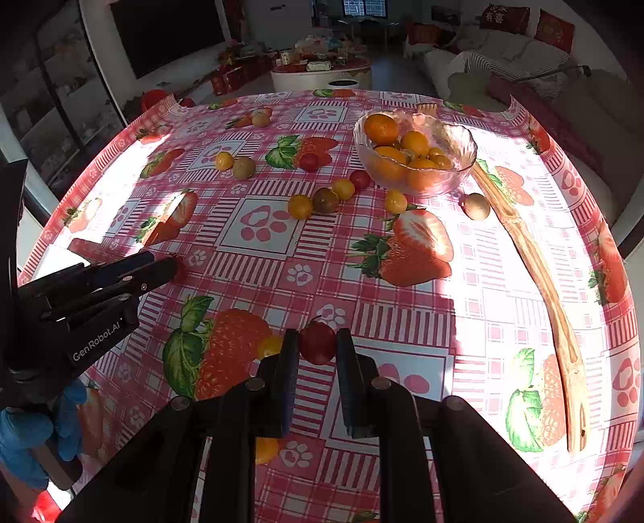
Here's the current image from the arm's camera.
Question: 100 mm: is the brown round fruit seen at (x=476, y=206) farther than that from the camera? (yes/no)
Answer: yes

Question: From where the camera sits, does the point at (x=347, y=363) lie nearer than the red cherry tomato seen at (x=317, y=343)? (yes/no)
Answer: yes

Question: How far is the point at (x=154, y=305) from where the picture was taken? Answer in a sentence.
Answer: Relative to the camera, the point at (x=154, y=305) sits at a depth of 183 mm.

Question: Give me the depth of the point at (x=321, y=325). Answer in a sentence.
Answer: From the viewpoint of this photo, the point at (x=321, y=325) is 118 mm away.

